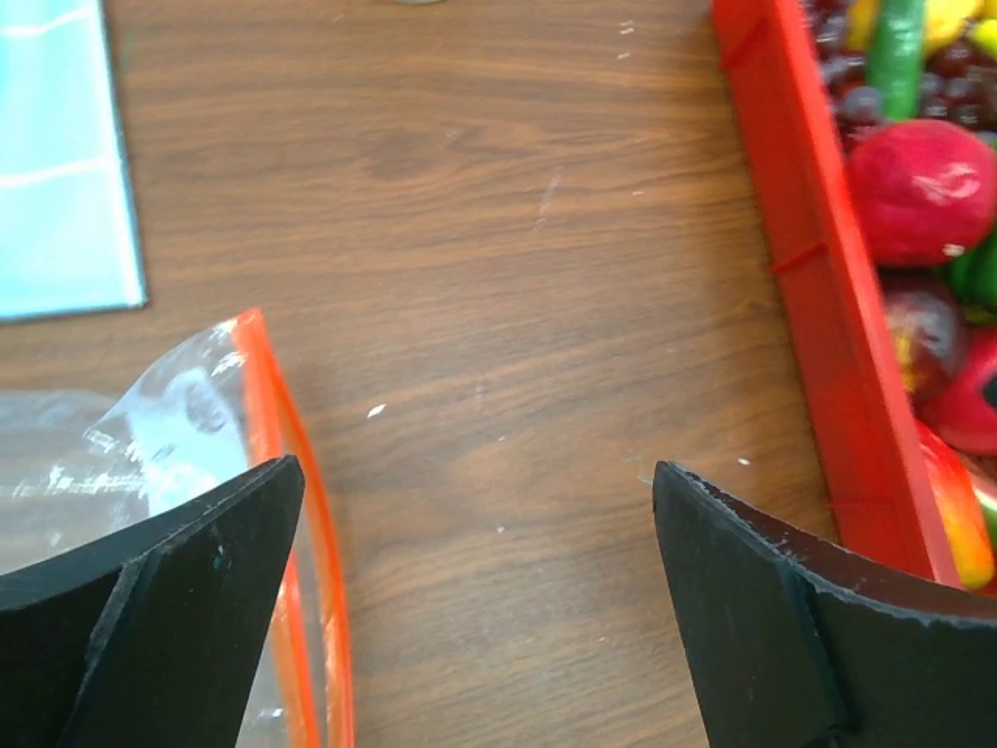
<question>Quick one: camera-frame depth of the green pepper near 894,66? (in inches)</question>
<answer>14.7 in.</answer>
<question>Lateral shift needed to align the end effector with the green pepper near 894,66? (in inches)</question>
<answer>9.9 in right.</answer>
